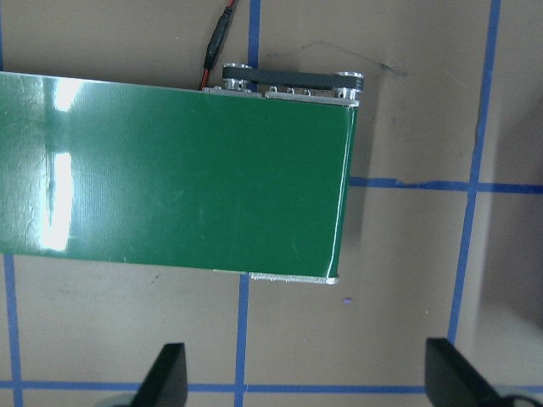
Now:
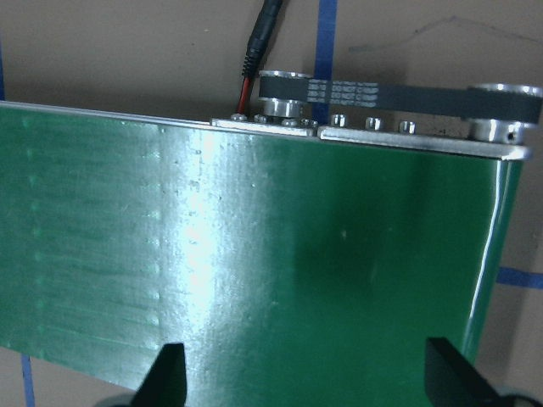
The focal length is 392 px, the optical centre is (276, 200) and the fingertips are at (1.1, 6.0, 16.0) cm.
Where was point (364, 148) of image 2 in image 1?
[287, 102]
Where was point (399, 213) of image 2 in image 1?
[304, 133]
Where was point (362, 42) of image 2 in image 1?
[274, 52]
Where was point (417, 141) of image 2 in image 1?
[313, 98]
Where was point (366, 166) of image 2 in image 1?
[289, 111]
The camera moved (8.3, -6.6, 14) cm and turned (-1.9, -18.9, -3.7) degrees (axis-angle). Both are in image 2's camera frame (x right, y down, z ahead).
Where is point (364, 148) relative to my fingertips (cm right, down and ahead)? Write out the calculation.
In image 1: (287, 102)
Lens distortion: small
Without the rotation = (287, 102) rotated by (1.9, 18.9, 3.7) degrees = (431, 86)
Parallax in x = 431 − 364 = 67 px
Pixels from centre = 431 − 276 = 155 px
Depth = (focal length × move right − pixels from centre × move ahead) / parallax = (392 × 8.3 − 155 × 14) / 67 = (3253.6 − 2170) / 67 = 1083.6 / 67 = 16.2 cm
Right of the camera = (x − centre x) × depth / focal length = (364 − 276) × 16.2 / 392 = 3.6 cm
Down from the camera = (y − centre y) × depth / focal length = (148 − 200) × 16.2 / 392 = -2.1 cm
From the fingertips = (right, down, depth) − fingertips = (3.6, -2.1, 16.2) − (1.1, 6.0, 16.0) = (2.5, -8.1, 0.2) cm
Would closing now pinch that exact spot? no
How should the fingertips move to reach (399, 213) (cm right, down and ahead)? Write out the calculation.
In image 1: (304, 133)
Lens distortion: small
Without the rotation = (304, 133) rotated by (1.9, 18.9, 3.7) degrees = (448, 120)
Parallax in y = 120 − 213 = -93 px
Pixels from centre = 120 − 200 = -80 px
Depth = (focal length × move down − pixels from centre × move ahead) / parallax = (392 × (-6.6) − (-80) × 14) / (-93) = (-2587.2 − (-1120)) / (-93) = -1467.2 / (-93) = 15.8 cm
Right of the camera = (x − centre x) × depth / focal length = (399 − 276) × 15.8 / 392 = 5.0 cm
Down from the camera = (y − centre y) × depth / focal length = (213 − 200) × 15.8 / 392 = 0.5 cm
From the fingertips = (right, down, depth) − fingertips = (5.0, 0.5, 15.8) − (1.1, 6.0, 16.0) = (3.9, -5.5, -0.2) cm
Would closing now pinch that exact spot? no
